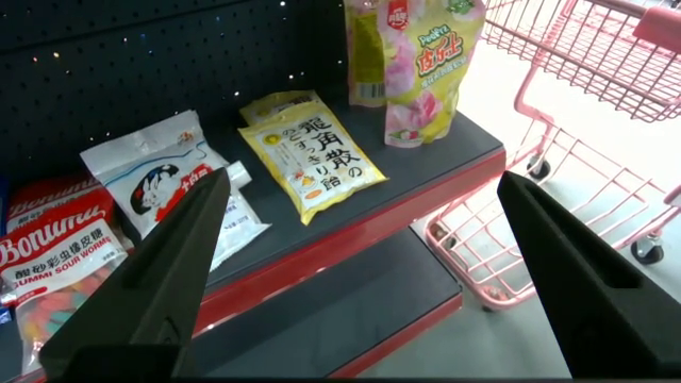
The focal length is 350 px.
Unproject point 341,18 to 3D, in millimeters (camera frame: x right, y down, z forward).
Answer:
(2, -292, 564)

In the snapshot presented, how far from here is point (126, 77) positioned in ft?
1.502

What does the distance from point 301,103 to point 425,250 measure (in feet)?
1.629

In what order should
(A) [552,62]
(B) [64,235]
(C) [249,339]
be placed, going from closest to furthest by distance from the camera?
(B) [64,235]
(A) [552,62]
(C) [249,339]

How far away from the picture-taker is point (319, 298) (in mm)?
776

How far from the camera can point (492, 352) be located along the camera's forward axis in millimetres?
812

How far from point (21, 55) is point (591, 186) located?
150.9 cm

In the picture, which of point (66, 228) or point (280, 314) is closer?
point (66, 228)

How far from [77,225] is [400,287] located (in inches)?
24.58

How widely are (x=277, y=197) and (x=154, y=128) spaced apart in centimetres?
18.1

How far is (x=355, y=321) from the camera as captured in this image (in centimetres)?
74.7

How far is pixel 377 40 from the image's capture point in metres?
0.503

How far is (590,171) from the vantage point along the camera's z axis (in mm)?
1271

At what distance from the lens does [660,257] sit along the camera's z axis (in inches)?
38.48

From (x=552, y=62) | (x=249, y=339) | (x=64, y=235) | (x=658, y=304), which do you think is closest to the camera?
(x=658, y=304)

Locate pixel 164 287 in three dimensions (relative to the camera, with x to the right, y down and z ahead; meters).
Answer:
(-0.040, 0.020, 0.078)

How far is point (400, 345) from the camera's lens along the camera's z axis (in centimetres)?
76.5

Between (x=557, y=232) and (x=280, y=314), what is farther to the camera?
(x=280, y=314)

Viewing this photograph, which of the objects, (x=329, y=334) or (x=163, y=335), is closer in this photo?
(x=163, y=335)

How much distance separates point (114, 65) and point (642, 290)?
1.783 ft

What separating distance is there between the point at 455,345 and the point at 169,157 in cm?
73.6

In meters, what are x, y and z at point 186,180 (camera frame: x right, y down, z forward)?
(-0.183, -0.021, 0.415)

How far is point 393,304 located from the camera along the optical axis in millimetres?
773
